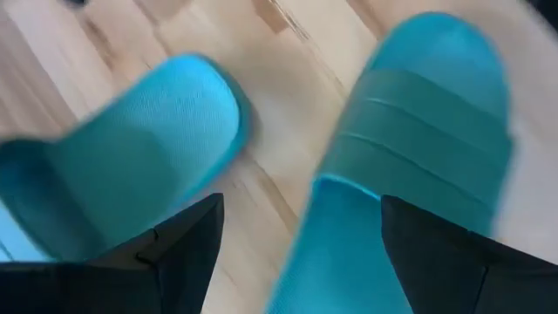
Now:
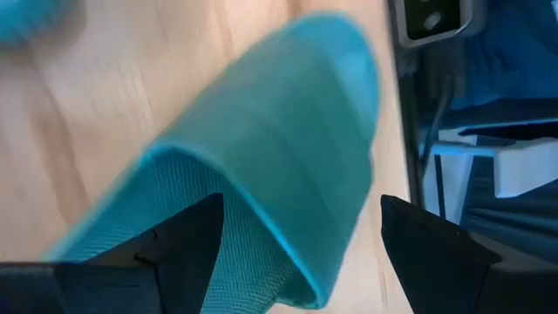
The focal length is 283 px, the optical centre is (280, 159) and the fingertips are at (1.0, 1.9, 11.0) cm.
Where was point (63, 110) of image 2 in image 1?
[269, 175]
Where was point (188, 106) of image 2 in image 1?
[327, 148]
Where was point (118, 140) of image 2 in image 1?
[300, 181]
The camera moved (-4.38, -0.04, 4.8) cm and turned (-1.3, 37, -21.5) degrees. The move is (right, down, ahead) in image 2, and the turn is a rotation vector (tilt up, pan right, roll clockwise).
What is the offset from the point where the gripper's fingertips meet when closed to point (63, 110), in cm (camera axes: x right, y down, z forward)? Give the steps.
Same point in image 1: (269, 175)
Lens distortion: small, but the parallax is too slight for a reliable depth
Estimated depth ≈ 11.7 cm
Right of the camera = (x - centre x) · depth / focal length = (63 - 280) · 11.7 / 283 = -9.0 cm
Down from the camera = (y - centre y) · depth / focal length = (110 - 159) · 11.7 / 283 = -2.0 cm
From the fingertips = (right, down, depth) - fingertips = (-9.0, -2.0, 11.7) - (1.0, 1.9, 11.0) = (-10.0, -3.9, 0.7) cm
Between the fingers? no
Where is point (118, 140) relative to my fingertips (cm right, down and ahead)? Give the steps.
Same point in image 1: (300, 181)
Lens distortion: small
Corrected for the turn = (300, 181) rotated by (1.3, -37, 21.5) degrees = (91, 145)
Parallax in x = 91 - 118 = -27 px
Pixels from centre = 91 - 280 = -189 px
Depth = (focal length · move right - pixels from centre · move ahead) / parallax = (283 · (-4.38) - (-189) · 4.8) / (-27) = (-1239.54 - (-907.2)) / (-27) = -332.34 / (-27) = 12.3 cm
Right of the camera = (x - centre x) · depth / focal length = (118 - 280) · 12.3 / 283 = -7.0 cm
Down from the camera = (y - centre y) · depth / focal length = (140 - 159) · 12.3 / 283 = -0.8 cm
From the fingertips = (right, down, depth) - fingertips = (-7.0, -0.8, 12.3) - (1.0, 1.9, 11.0) = (-8.0, -2.7, 1.3) cm
Between the fingers? no
